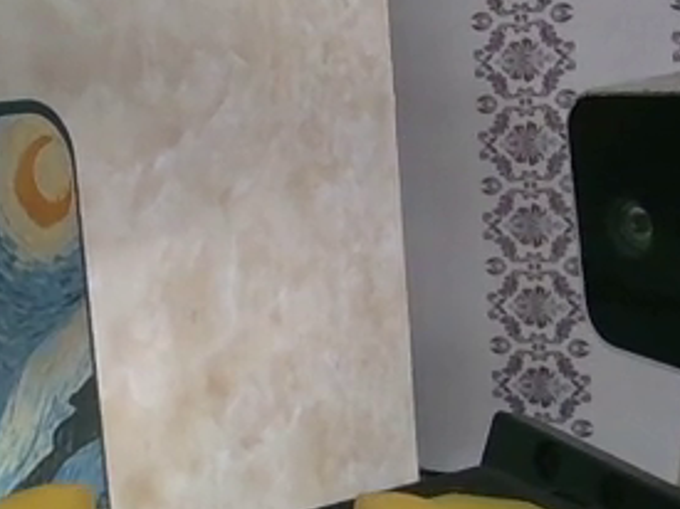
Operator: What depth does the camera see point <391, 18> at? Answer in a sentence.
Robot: The camera sees point <391, 18> at a depth of 73.1 cm.
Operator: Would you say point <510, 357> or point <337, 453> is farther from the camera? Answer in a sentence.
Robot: Of point <510, 357> and point <337, 453>, the more distant from the viewpoint is point <510, 357>.
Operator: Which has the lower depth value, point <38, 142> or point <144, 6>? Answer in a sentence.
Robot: Looking at point <38, 142> and point <144, 6>, the camera sits closer to point <38, 142>.
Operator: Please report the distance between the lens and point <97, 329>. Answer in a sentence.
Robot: The distance between the lens and point <97, 329> is 35.1 cm.
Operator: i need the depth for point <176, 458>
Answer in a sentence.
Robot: Point <176, 458> sits 40.3 cm from the camera.
